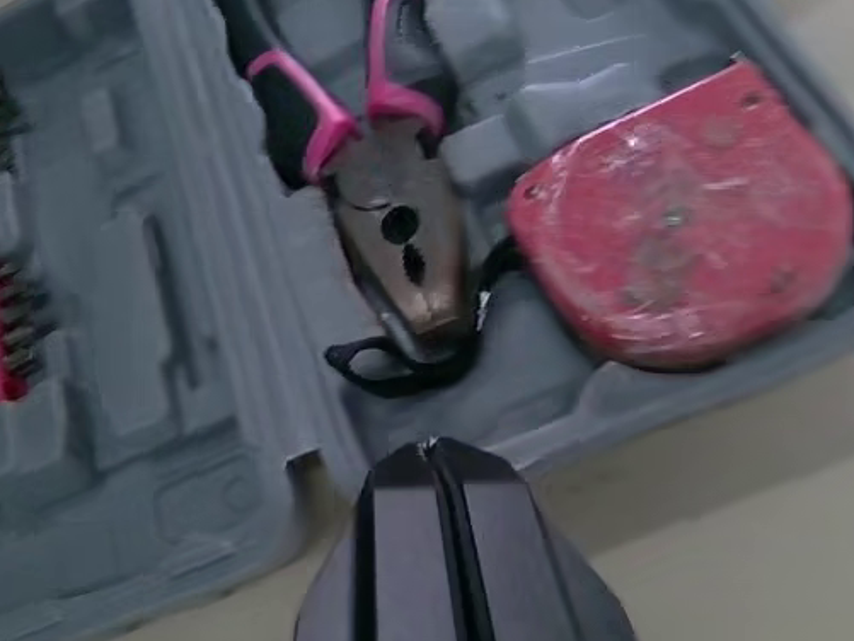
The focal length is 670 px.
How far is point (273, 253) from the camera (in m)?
0.153
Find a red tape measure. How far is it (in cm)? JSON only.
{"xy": [686, 207], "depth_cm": 12.3}
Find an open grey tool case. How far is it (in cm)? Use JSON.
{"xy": [140, 352], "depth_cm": 16.3}
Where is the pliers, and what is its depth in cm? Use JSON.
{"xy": [404, 249], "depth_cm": 14.9}
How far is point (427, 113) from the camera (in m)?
0.158
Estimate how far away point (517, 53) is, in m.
0.165
